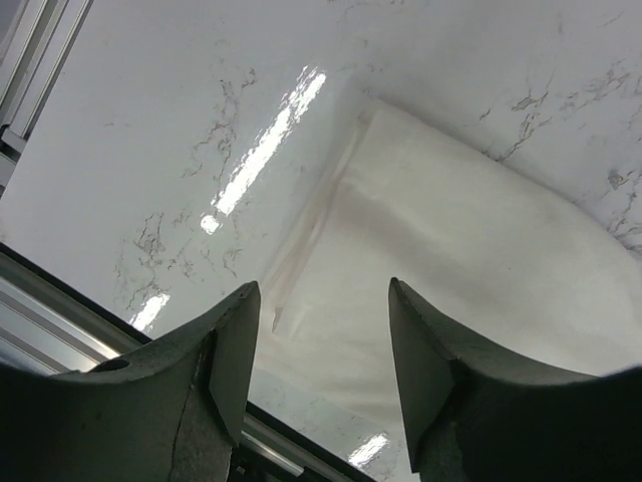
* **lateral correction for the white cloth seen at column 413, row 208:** right
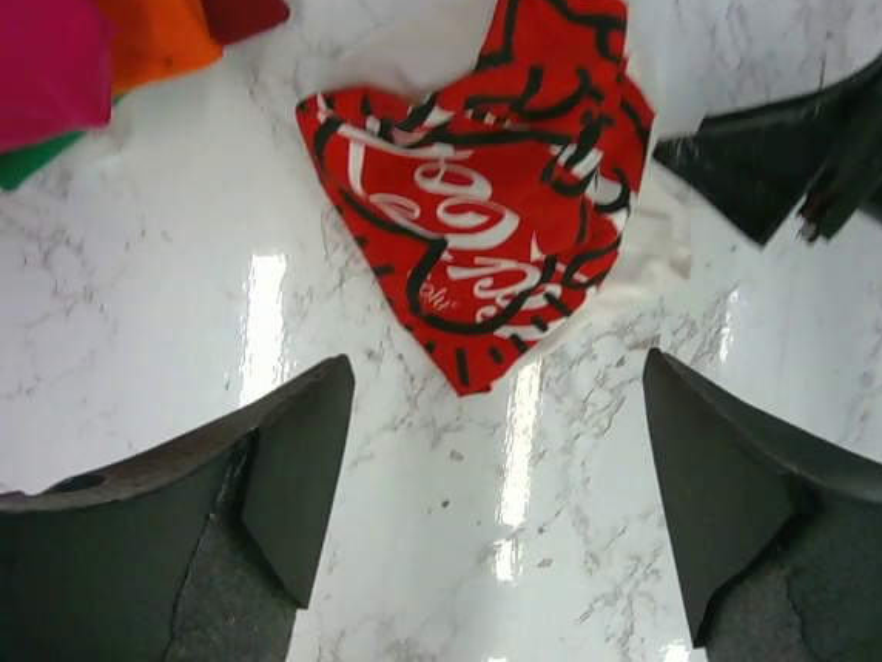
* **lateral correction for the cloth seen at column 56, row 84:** left
